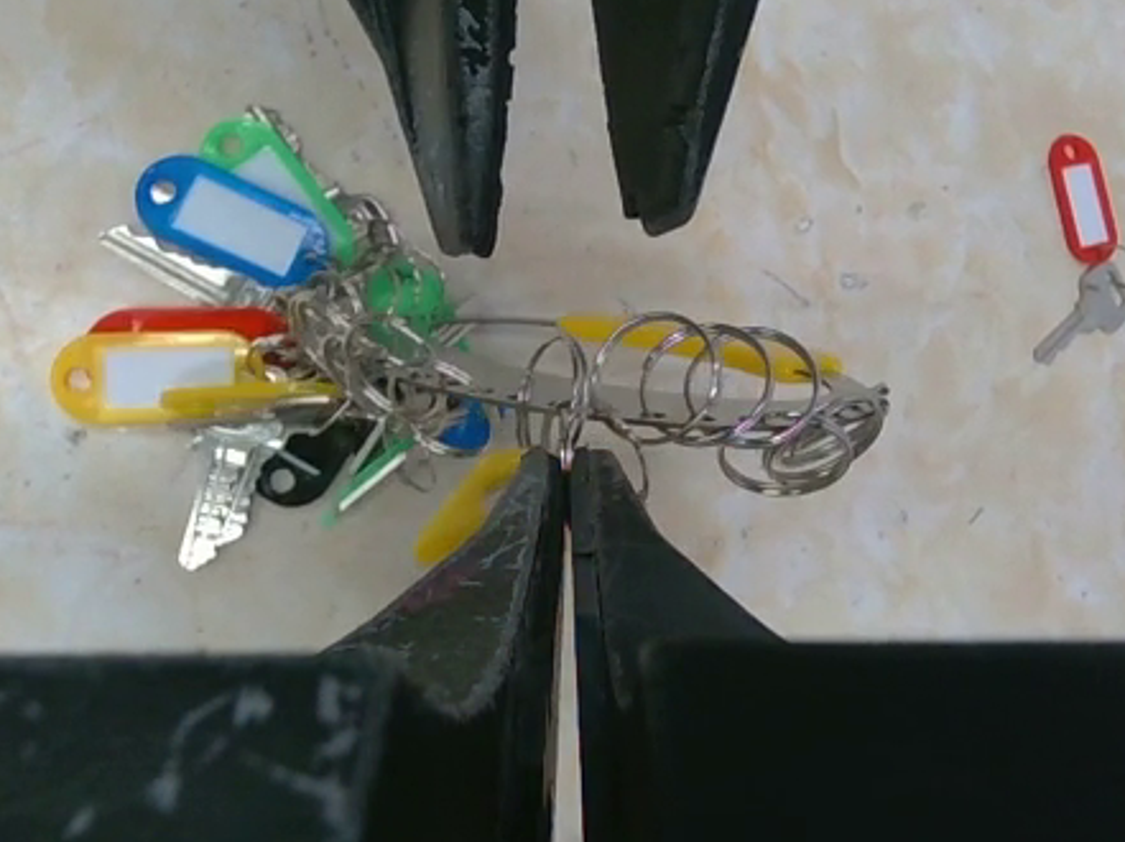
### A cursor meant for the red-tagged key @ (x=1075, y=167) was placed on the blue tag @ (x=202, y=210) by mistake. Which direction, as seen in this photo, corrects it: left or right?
Right

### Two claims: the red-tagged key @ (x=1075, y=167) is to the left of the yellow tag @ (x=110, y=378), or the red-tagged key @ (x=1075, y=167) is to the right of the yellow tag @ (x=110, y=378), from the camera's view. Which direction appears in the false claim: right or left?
Left

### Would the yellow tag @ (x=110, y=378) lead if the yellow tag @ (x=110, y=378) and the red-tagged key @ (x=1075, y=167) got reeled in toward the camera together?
Yes

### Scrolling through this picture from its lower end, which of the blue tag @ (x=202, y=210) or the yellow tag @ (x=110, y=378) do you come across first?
The yellow tag

